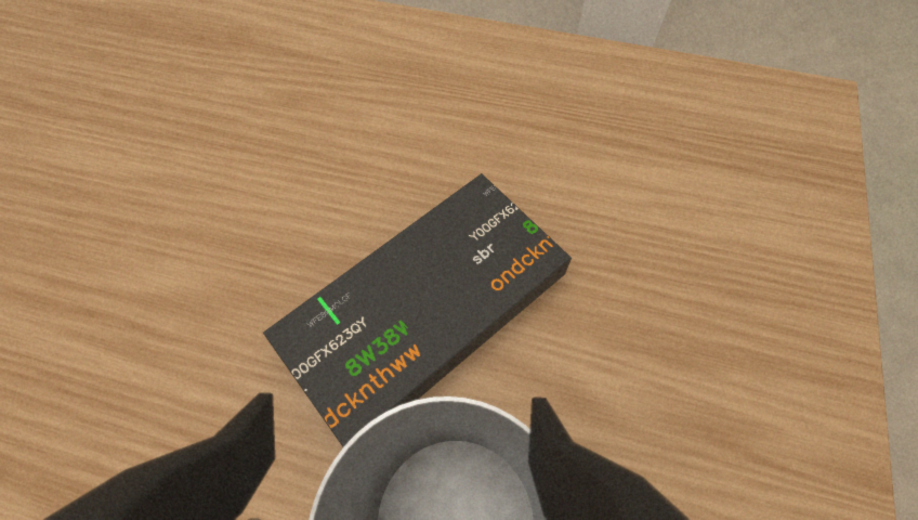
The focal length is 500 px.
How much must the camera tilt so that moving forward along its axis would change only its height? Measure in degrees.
26 deg
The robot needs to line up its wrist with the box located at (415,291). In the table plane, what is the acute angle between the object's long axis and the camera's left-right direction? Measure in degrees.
40 deg
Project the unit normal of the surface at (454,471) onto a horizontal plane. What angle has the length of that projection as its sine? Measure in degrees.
0 deg
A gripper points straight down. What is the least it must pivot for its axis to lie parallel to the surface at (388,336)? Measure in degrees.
90 deg
